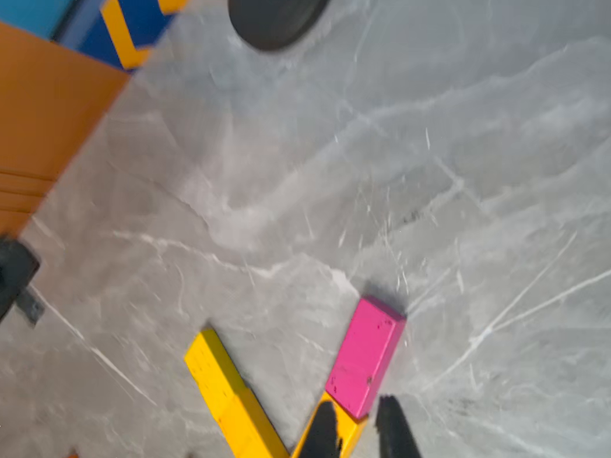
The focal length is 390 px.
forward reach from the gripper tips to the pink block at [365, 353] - 0.110 m
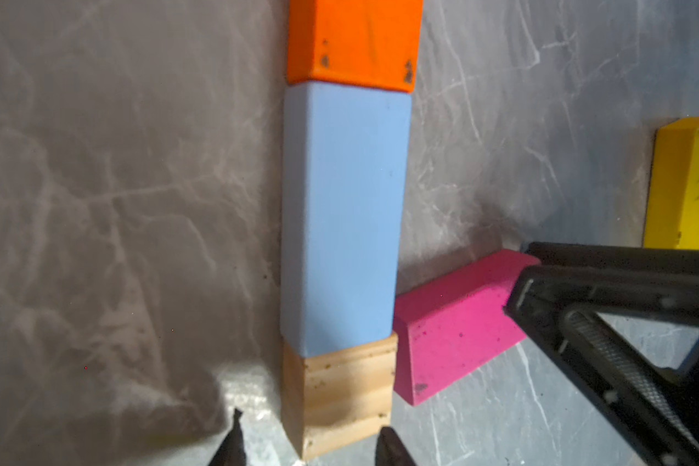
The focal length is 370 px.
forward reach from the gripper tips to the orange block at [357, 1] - 0.029 m
